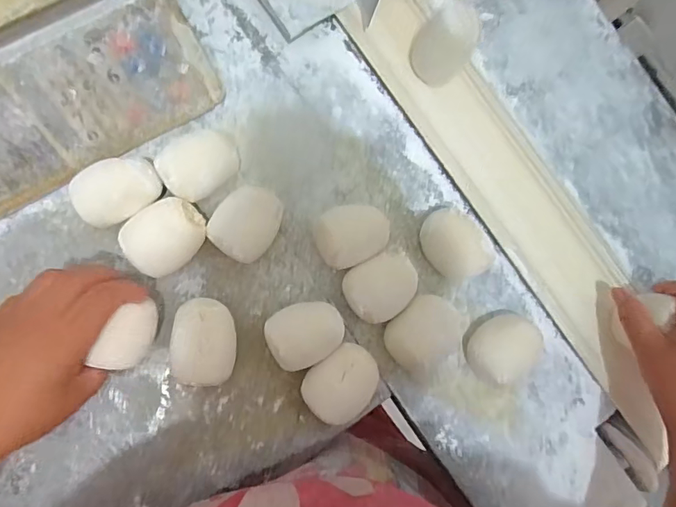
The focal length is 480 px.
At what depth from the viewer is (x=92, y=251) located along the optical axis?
1.300 feet

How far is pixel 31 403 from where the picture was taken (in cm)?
29.9

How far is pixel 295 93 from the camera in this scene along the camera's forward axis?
16.99 inches

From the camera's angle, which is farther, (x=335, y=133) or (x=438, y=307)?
(x=335, y=133)

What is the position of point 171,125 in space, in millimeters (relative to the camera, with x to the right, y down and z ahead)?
(-141, -109, 404)

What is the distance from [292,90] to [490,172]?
0.201 m

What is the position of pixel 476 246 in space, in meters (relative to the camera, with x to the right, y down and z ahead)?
(0.115, -0.005, 0.393)

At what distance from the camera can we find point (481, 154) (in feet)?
1.484

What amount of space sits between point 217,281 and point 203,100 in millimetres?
154

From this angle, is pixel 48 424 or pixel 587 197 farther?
pixel 587 197

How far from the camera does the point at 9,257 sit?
0.388 metres

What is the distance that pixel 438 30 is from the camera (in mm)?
398

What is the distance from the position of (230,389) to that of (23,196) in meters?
0.228

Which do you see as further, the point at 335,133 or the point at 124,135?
the point at 335,133

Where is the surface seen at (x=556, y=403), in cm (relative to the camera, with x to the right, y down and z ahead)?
(20.0, 13.7, 43.4)

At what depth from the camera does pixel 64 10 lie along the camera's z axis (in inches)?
13.24

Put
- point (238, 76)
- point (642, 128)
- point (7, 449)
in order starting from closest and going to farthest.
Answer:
point (7, 449), point (238, 76), point (642, 128)

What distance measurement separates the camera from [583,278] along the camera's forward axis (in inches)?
17.53

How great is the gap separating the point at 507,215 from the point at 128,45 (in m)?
0.351

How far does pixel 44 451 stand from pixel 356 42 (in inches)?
17.36

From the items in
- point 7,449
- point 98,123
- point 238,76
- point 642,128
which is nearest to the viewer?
point 7,449

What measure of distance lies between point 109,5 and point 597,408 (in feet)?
1.703

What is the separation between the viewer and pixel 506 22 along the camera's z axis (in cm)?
46.7
